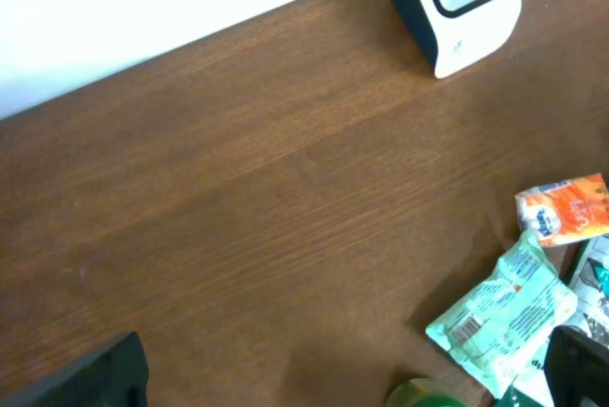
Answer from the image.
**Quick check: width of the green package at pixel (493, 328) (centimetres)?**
6.6 centimeters

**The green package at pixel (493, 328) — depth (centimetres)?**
34.0 centimeters

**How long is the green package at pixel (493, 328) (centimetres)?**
11.2 centimeters

